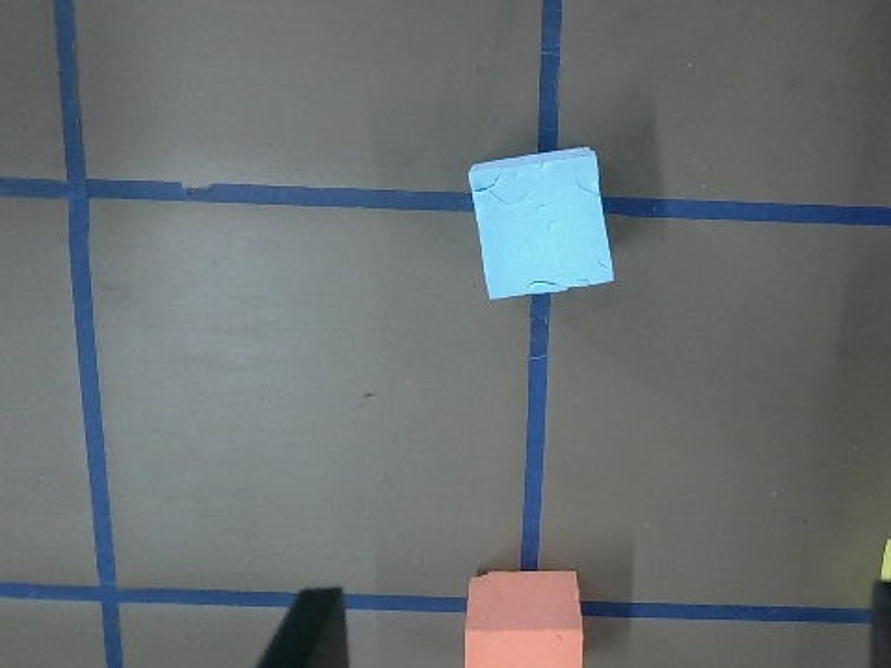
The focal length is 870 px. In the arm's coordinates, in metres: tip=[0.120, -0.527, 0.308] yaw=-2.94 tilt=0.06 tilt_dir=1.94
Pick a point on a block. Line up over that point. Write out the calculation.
Block: pixel (525, 646)
Spot straight below the gripper: (556, 300)
Gap right in the picture ≈ -0.020 m
Gap up in the picture ≈ -0.173 m
Picture right, in the arm's axes = (cos(yaw), sin(yaw)) = (cos(-2.94), sin(-2.94)) = (-0.980, -0.200)
Picture up, in the arm's axes = (-sin(yaw), cos(yaw)) = (0.200, -0.980)
Move = gap right × picture right + gap up × picture up = -0.020 × (-0.980, -0.200) + (-0.173) × (0.200, -0.980) = (-0.015, 0.174) m
Goal = tip + move = (0.120, -0.527) + (-0.015, 0.174) = (0.105, -0.353) m
Length of the move = √((-0.015)² + 0.174²) = 0.175 m
Already lined up (within 0.02 m)? 0.175 ≥ 0.02, so no
